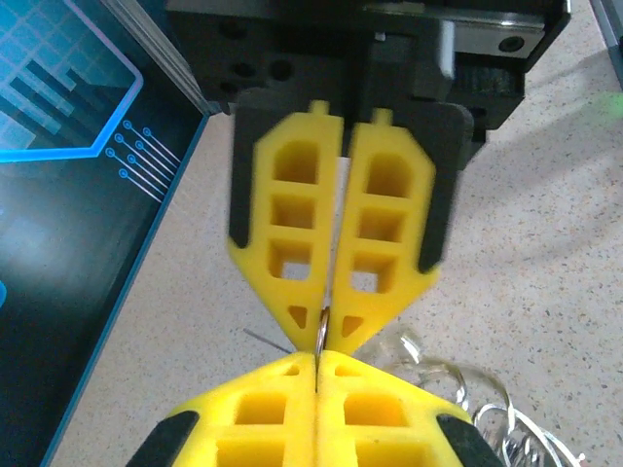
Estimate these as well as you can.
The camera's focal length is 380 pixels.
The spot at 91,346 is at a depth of 24.4 inches.
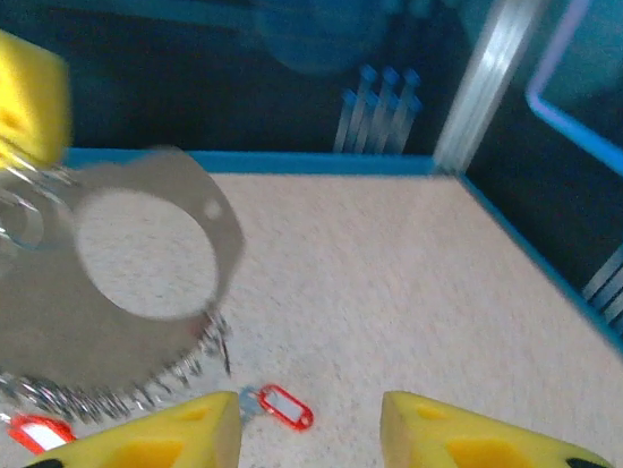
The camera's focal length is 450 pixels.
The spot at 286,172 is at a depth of 25.6 inches.
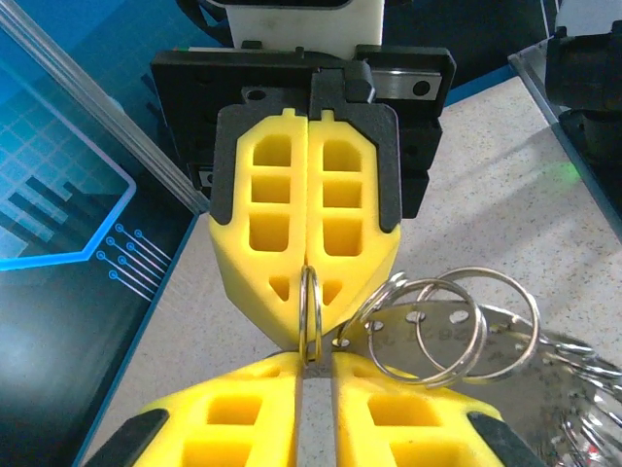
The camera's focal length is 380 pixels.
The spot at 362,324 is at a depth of 3.8 inches.
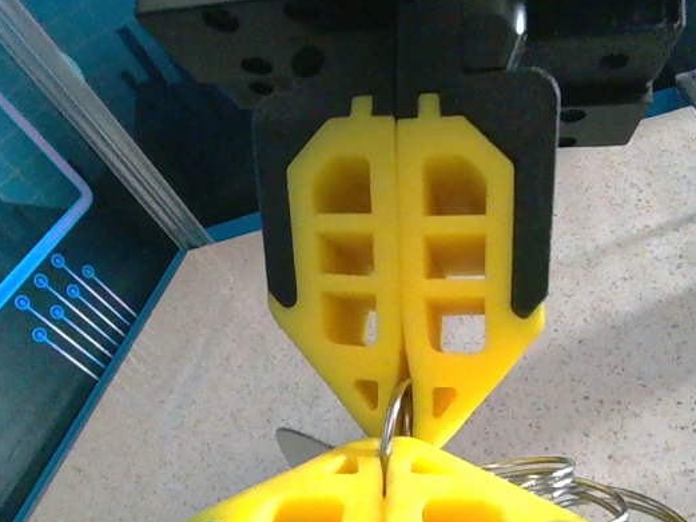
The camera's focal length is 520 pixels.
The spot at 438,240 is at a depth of 3.6 inches.
